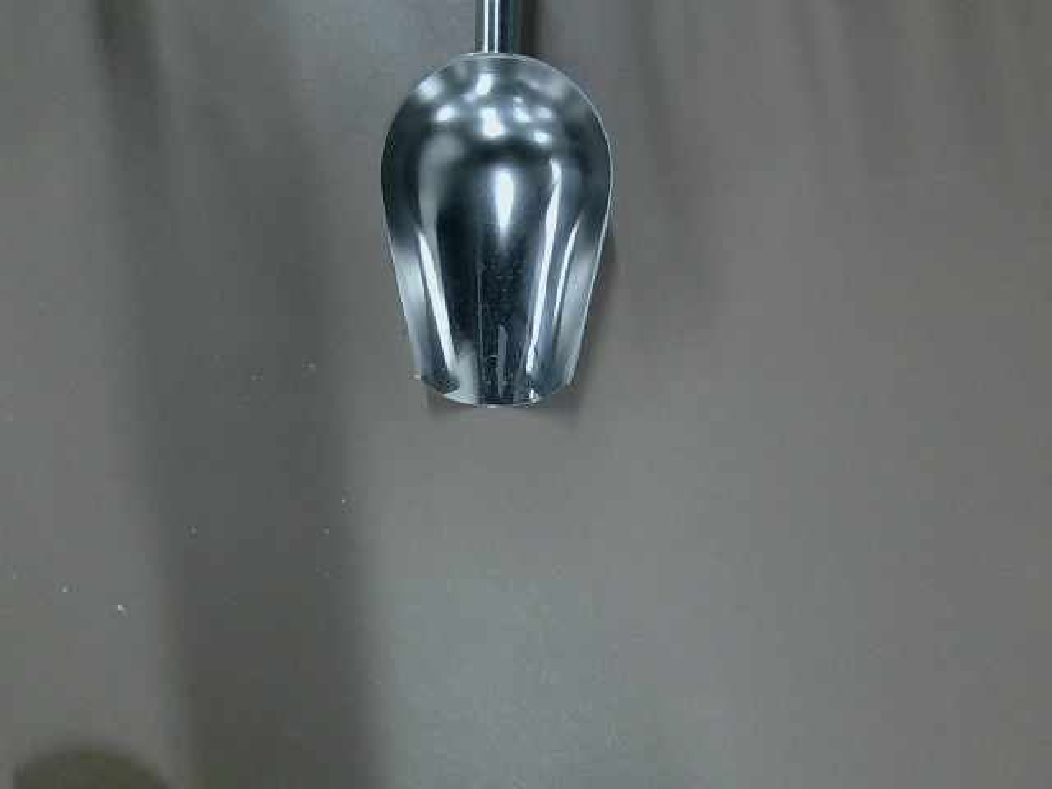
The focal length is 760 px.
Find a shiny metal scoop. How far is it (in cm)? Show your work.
Location: (498, 148)
Endpoints: (385, 203), (609, 203)
Apparent span = 609 − 385 = 224 px
Actual span ≈ 9.3 cm
Distance from the camera = focal length × actual span / apparent span = 760 × 9.3 / 224 = 31.6 cm
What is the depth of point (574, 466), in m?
0.355
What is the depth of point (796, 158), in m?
0.355
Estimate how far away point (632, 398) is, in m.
0.355
